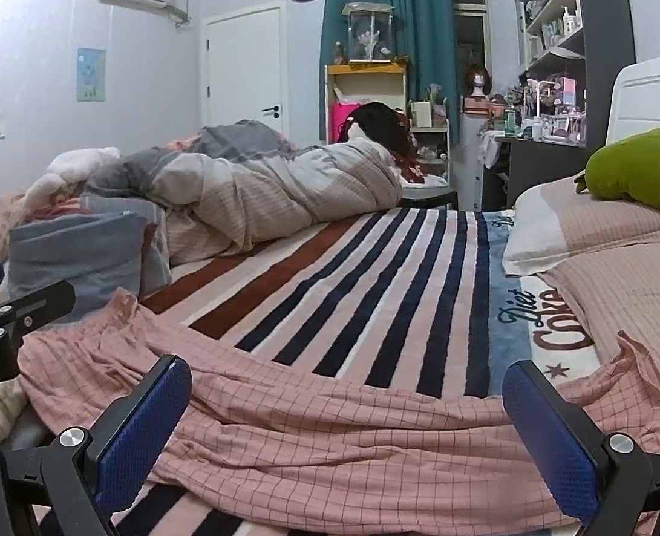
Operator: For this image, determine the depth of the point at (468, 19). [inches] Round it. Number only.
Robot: 96
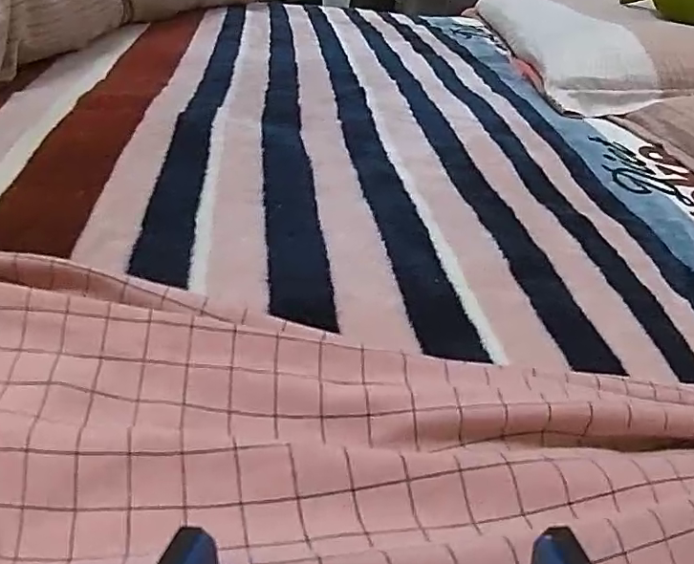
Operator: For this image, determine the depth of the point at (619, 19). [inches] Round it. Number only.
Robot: 30
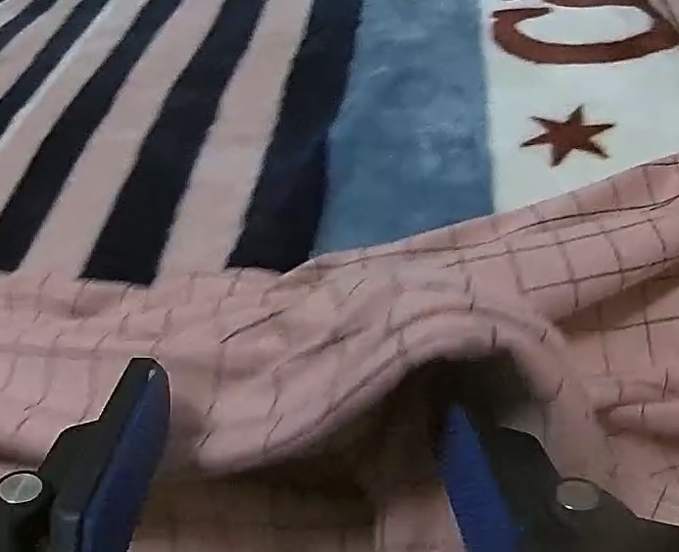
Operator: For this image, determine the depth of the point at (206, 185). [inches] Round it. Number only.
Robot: 10
